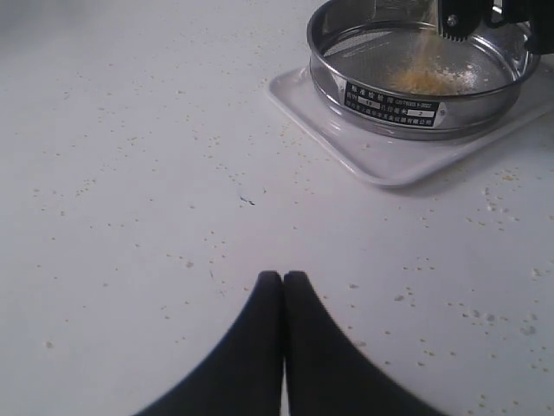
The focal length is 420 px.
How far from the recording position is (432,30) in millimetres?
464

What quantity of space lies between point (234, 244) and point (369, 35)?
0.300m

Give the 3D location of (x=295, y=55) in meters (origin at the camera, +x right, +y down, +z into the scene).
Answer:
(0.022, -0.149, 0.475)

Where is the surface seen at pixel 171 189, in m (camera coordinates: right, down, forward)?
(-0.081, 0.000, 0.331)

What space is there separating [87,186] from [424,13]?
38.1 centimetres

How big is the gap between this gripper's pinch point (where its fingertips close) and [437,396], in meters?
0.139

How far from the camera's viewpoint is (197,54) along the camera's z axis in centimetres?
48.8

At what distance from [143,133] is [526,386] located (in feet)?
1.096

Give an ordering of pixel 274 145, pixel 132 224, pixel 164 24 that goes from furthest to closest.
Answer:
pixel 164 24 > pixel 274 145 > pixel 132 224

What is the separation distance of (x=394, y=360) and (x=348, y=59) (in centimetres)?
30.7

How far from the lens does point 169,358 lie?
0.230 meters

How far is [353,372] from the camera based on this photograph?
7.1 centimetres

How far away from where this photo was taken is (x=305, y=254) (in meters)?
0.280

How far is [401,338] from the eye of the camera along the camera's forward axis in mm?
234

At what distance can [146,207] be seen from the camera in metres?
0.316

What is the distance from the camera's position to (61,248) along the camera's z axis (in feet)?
0.951

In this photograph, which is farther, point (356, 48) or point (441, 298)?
point (356, 48)

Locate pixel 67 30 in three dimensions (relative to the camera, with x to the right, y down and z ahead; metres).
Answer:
(-0.262, -0.199, 0.544)

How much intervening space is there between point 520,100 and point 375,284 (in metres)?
0.246

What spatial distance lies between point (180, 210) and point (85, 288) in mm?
82

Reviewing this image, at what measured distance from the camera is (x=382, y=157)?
1.140ft

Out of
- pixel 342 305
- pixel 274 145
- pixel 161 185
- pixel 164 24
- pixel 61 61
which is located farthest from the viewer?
pixel 164 24

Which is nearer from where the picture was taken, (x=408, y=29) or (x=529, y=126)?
(x=529, y=126)

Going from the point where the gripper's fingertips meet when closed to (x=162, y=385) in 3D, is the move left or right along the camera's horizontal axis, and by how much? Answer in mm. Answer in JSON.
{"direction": "left", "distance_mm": 59}

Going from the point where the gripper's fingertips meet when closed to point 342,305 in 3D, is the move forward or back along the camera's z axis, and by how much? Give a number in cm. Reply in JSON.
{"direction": "forward", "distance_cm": 13.1}

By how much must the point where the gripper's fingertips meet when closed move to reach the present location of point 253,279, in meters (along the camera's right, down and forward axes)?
(-0.016, 0.025, 0.146)
